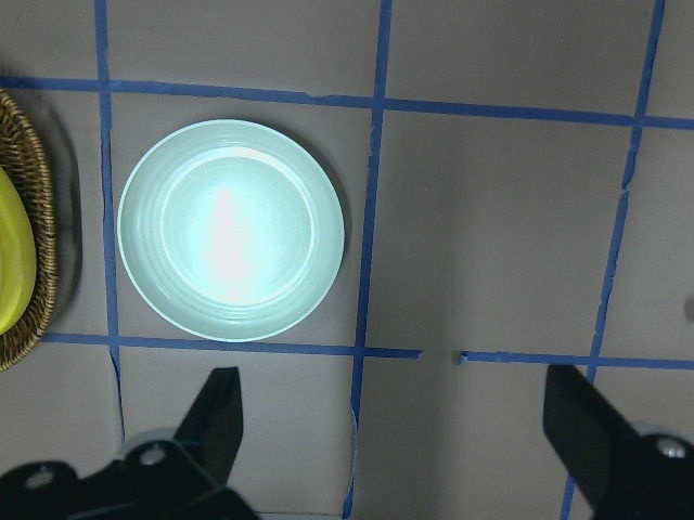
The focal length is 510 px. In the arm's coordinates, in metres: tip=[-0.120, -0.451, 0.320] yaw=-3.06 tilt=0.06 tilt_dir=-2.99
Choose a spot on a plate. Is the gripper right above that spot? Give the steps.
Plate: at (232, 226)
Where the gripper would land: (354, 230)
Error right in the image: about -0.112 m
Error up in the image: about 0.008 m
Image right, in the arm's axes = (cos(yaw), sin(yaw)) = (cos(-3.06), sin(-3.06)) = (-0.997, -0.082)
Image up, in the arm's axes = (-sin(yaw), cos(yaw)) = (0.082, -0.997)
Move = error right * image right + error up * image up = -0.112 * (-0.997, -0.082) + 0.008 * (0.082, -0.997) = (0.112, 0.001) m
Goal = tip + move = (-0.120, -0.451) + (0.112, 0.001) = (-0.008, -0.450) m
Distance to move = sqrt(0.112^2 + 0.001^2) = 0.112 m
Lined up (within 0.02 m)? 0.112 >= 0.02, so no
